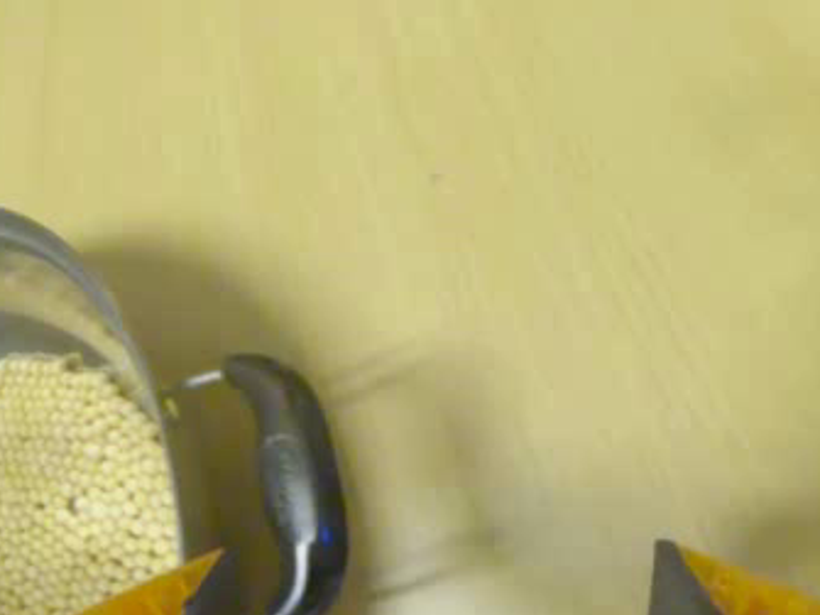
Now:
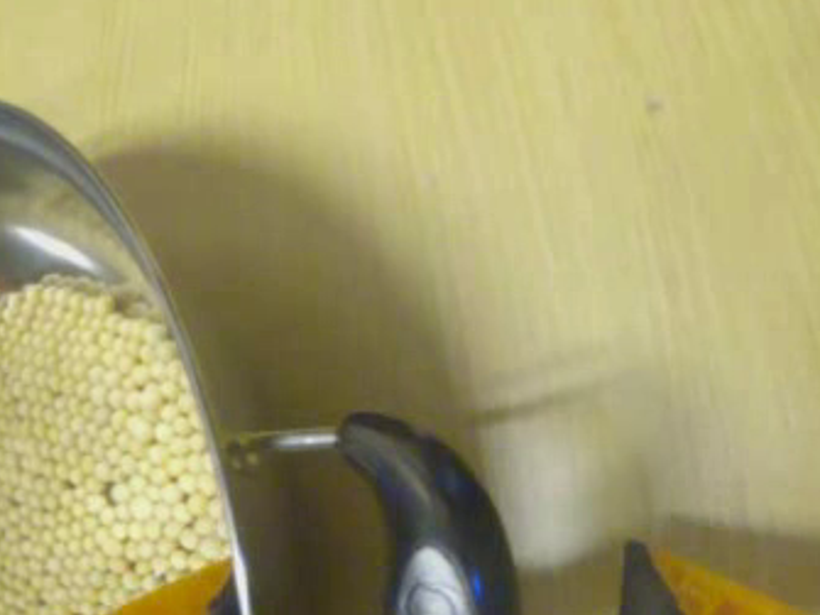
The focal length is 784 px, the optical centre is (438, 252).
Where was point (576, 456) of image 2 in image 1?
[416, 433]
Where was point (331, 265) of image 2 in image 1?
[226, 323]
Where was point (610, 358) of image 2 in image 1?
[431, 359]
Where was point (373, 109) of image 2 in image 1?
[246, 207]
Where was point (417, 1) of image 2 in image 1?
[272, 124]
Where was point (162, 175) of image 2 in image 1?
[92, 273]
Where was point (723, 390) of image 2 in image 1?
[515, 370]
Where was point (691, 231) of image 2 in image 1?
[478, 262]
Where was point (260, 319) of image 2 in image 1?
[177, 370]
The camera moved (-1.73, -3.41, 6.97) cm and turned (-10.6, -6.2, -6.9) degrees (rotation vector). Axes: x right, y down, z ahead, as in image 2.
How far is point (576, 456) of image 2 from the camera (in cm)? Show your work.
Same point in image 1: (416, 433)
Lens distortion: too large to triangulate
Depth by eye ≈ 17.3 cm
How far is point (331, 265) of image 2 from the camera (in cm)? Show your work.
Same point in image 1: (226, 323)
Lens distortion: too large to triangulate
Depth by eye ≈ 21.1 cm
